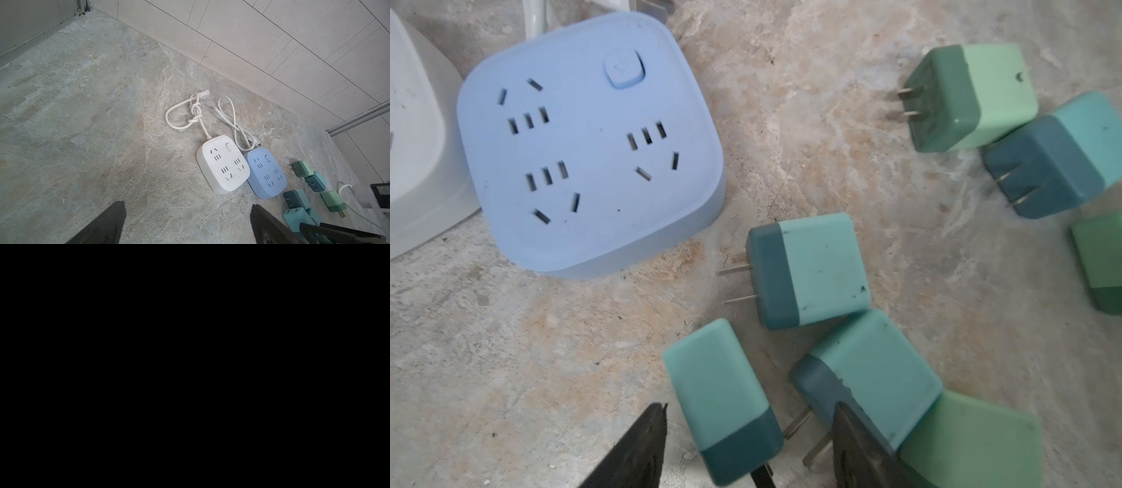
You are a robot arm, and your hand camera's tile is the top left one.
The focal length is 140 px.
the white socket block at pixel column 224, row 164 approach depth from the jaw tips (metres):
0.144
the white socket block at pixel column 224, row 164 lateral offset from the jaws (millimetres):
71 right
